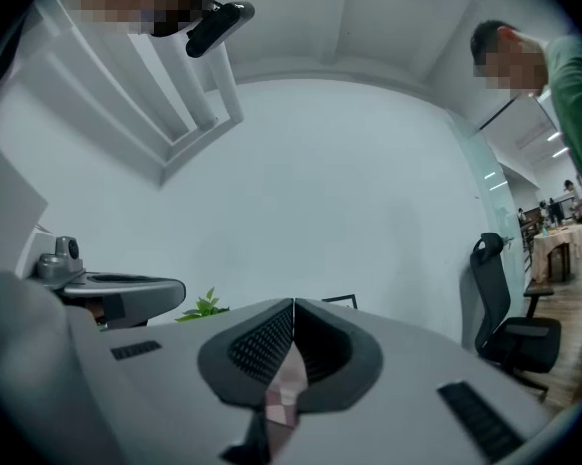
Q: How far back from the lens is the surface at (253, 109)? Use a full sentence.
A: Along the camera's viewing axis, the surface at (253, 109) is 742 mm out.
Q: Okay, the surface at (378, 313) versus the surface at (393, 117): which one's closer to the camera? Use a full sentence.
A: Between the surface at (378, 313) and the surface at (393, 117), the lens is nearest to the surface at (378, 313).
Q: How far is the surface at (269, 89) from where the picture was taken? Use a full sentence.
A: From the viewpoint of this photo, the surface at (269, 89) is 779 mm away.
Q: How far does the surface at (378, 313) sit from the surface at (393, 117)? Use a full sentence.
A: Between the surface at (393, 117) and the surface at (378, 313), the distance is 1215 mm.
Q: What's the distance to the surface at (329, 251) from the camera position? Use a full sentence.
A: The z-distance from the camera to the surface at (329, 251) is 612 mm.
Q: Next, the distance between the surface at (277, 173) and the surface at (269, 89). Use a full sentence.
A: The estimated distance from the surface at (269, 89) to the surface at (277, 173) is 725 mm.
